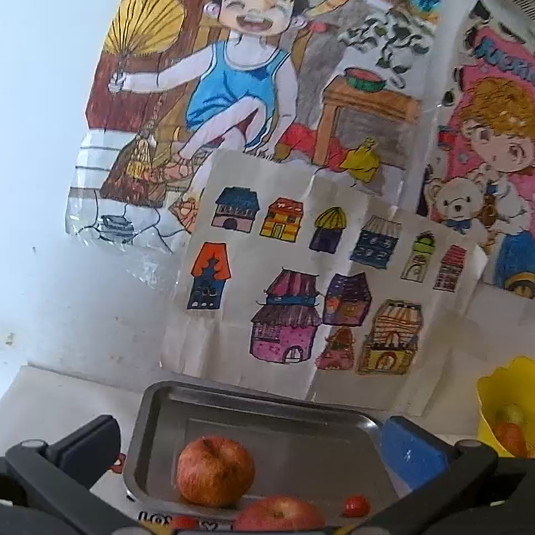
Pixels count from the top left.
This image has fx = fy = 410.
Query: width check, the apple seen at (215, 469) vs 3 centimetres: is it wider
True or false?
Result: true
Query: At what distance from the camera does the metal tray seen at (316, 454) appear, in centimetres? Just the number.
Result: 45.3
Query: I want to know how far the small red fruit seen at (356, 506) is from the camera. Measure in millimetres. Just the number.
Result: 352
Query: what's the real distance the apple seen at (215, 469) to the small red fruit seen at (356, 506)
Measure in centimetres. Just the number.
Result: 14.7
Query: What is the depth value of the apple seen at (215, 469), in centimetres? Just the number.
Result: 31.5
